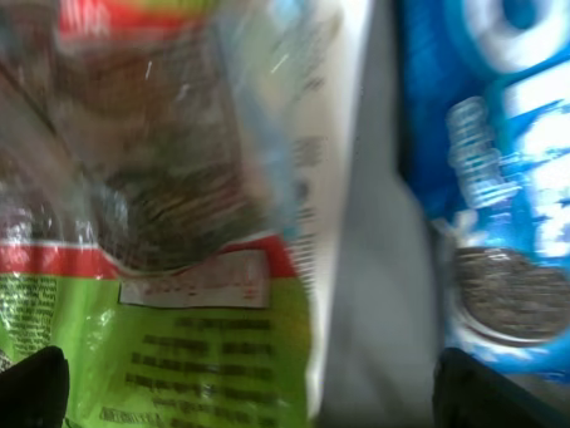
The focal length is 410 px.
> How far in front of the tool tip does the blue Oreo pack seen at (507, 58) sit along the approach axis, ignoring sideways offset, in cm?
4.2 centimetres
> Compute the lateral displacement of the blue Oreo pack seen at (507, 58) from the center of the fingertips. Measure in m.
Right: 0.068 metres
